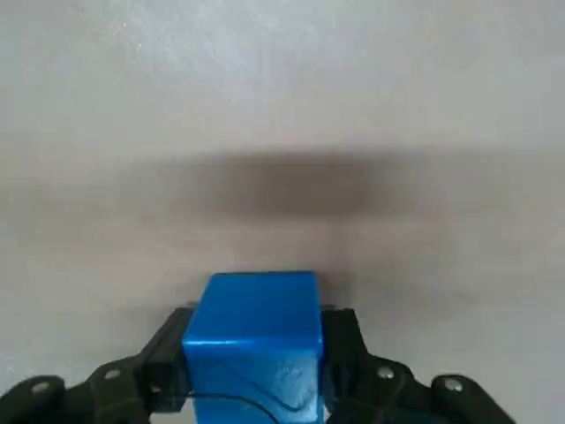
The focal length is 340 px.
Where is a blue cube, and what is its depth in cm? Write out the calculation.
Pixel: (253, 344)
Edge pixels: (184, 347), (322, 347)
Size in pixels = 322 - 184 = 138 px
Real size ≈ 4.6 cm
Distance = focal length · real size / size in pixels = 340 · 4.6 / 138 = 11.3 cm
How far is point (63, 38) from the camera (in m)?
0.133
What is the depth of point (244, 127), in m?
0.142
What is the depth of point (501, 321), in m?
0.169
